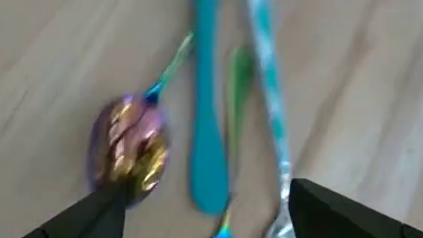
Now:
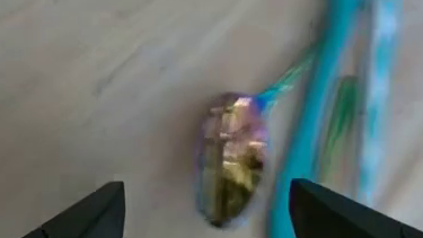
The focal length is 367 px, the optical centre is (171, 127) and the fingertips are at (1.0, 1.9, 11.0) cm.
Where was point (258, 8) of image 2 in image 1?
[128, 16]
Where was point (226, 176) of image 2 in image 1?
[122, 170]
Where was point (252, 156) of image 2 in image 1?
[151, 144]
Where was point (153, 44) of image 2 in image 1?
[41, 80]
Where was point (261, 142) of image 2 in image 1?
[158, 129]
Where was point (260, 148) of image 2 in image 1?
[158, 134]
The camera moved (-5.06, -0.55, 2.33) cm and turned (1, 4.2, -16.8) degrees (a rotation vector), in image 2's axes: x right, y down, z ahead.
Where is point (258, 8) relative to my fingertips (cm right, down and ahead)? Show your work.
Same point in image 1: (128, 16)
Lens distortion: small
With the camera's turn undone = (128, 16) rotated by (-1, -4.2, 16.8) degrees = (134, 10)
Disparity in x = 134 - 258 = -124 px
Pixels from centre = 134 - 171 = -37 px
Depth = (focal length × move right - pixels from centre × move ahead) / disparity = (367 × (-5.06) - (-37) × 2.33) / (-124) = (-1857.02 - (-86.21)) / (-124) = -1770.81 / (-124) = 14.3 cm
Right of the camera = (x - centre x) × depth / focal length = (258 - 171) × 14.3 / 367 = 3.4 cm
Down from the camera = (y - centre y) × depth / focal length = (8 - 127) × 14.3 / 367 = -4.6 cm
Offset = (right, down, depth) - fingertips = (3.4, -4.6, 14.3) - (1.0, 1.9, 11.0) = (2.4, -6.5, 3.3) cm
Between the fingers? no
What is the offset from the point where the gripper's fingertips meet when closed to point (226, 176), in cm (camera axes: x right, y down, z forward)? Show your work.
Same point in image 1: (122, 170)
Lens distortion: small
With the camera's turn undone = (122, 170) rotated by (-1, -4.2, 16.8) degrees = (83, 157)
Disparity in x = 83 - 226 = -143 px
Pixels from centre = 83 - 171 = -88 px
Depth = (focal length × move right - pixels from centre × move ahead) / disparity = (367 × (-5.06) - (-88) × 2.33) / (-143) = (-1857.02 - (-205.04)) / (-143) = -1651.98 / (-143) = 11.6 cm
Right of the camera = (x - centre x) × depth / focal length = (226 - 171) × 11.6 / 367 = 1.7 cm
Down from the camera = (y - centre y) × depth / focal length = (176 - 127) × 11.6 / 367 = 1.5 cm
Offset = (right, down, depth) - fingertips = (1.7, 1.5, 11.6) - (1.0, 1.9, 11.0) = (0.7, -0.4, 0.6) cm
Between the fingers? maybe
